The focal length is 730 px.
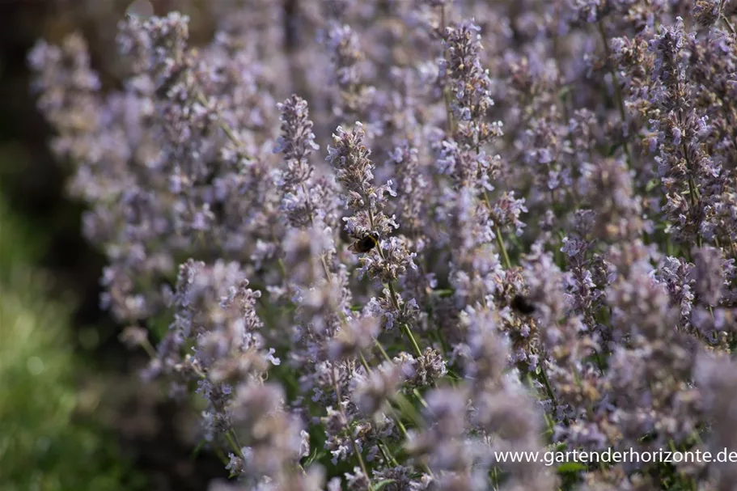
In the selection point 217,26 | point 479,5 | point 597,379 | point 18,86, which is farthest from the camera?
point 18,86

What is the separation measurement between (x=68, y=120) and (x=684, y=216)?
5338 mm

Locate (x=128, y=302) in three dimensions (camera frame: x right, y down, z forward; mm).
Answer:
(-1641, 387, 4988)

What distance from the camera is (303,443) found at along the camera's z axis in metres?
2.83

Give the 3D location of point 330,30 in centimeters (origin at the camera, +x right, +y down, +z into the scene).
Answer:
(-25, -143, 486)

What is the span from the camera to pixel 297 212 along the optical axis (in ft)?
10.3

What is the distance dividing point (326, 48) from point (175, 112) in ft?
3.86

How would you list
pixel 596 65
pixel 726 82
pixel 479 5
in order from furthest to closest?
pixel 479 5 → pixel 596 65 → pixel 726 82

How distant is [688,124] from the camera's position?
3004mm

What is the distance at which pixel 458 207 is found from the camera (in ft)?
8.39

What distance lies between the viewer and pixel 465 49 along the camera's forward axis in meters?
3.26

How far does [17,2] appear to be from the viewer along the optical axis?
10.4 metres

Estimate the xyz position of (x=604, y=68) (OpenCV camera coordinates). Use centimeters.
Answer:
(130, -98, 402)

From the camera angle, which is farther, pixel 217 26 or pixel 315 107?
pixel 217 26

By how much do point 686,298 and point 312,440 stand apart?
7.05 feet

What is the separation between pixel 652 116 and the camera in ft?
11.0

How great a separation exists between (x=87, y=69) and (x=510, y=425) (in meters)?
6.11

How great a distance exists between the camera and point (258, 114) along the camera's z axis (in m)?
4.80

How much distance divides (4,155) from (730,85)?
8699mm

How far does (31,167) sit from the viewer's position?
350 inches

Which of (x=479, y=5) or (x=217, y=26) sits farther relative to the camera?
(x=217, y=26)

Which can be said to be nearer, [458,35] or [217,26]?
[458,35]

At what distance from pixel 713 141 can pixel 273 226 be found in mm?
2243
